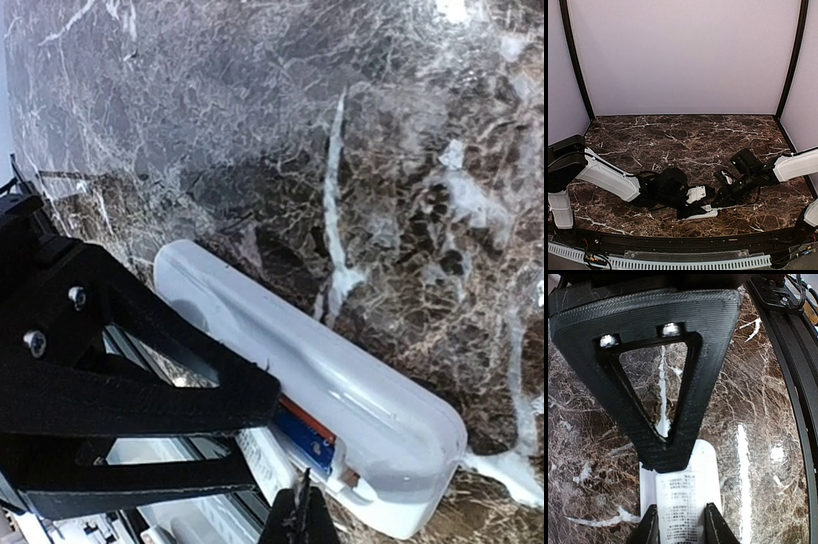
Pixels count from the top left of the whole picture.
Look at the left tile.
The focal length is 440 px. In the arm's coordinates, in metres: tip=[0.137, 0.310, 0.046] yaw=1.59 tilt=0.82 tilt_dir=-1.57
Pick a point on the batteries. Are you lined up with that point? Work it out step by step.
Batteries: pixel (312, 438)
Spot straight below the gripper: (342, 472)
Offset right in the image ~ -0.011 m
Offset up in the image ~ 0.005 m
Image right, in the arm's axes = (cos(yaw), sin(yaw)) = (cos(1.59), sin(1.59)) = (-0.019, 1.000)
Image up, in the arm's axes = (-sin(yaw), cos(yaw)) = (-1.000, -0.019)
Move = offset right * image right + offset up * image up = -0.011 * (-0.019, 1.000) + 0.005 * (-1.000, -0.019) = (-0.005, -0.011) m
Target = tip + move = (0.137, 0.310) + (-0.005, -0.011) = (0.132, 0.299) m
Distance to move = sqrt((-0.005)**2 + (-0.011)**2) = 0.012 m
Lined up (within 0.02 m)? 0.012 < 0.02, so yes
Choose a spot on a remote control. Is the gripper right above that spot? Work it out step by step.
Remote control: pixel (347, 384)
Spot straight below the gripper: (342, 472)
Offset right in the image ~ -0.007 m
Offset up in the image ~ 0.021 m
Image right, in the arm's axes = (cos(yaw), sin(yaw)) = (cos(1.59), sin(1.59)) = (-0.019, 1.000)
Image up, in the arm's axes = (-sin(yaw), cos(yaw)) = (-1.000, -0.019)
Move = offset right * image right + offset up * image up = -0.007 * (-0.019, 1.000) + 0.021 * (-1.000, -0.019) = (-0.021, -0.007) m
Target = tip + move = (0.137, 0.310) + (-0.021, -0.007) = (0.116, 0.303) m
Distance to move = sqrt((-0.021)**2 + (-0.007)**2) = 0.022 m
Lined up (within 0.02 m)? 0.022 >= 0.02, so no
